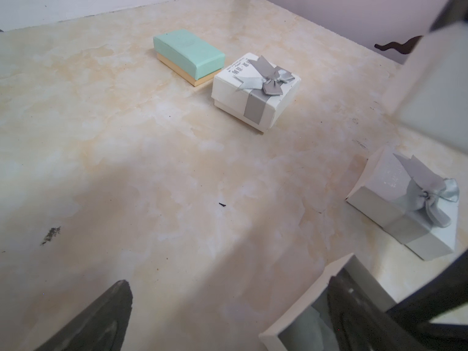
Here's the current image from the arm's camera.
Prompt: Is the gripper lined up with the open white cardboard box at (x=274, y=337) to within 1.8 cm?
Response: no

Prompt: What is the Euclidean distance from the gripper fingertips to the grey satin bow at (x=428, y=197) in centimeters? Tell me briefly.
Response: It measures 19.3 cm.

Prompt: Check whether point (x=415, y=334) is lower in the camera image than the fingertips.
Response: Yes.

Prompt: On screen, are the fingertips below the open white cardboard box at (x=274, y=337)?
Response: No.

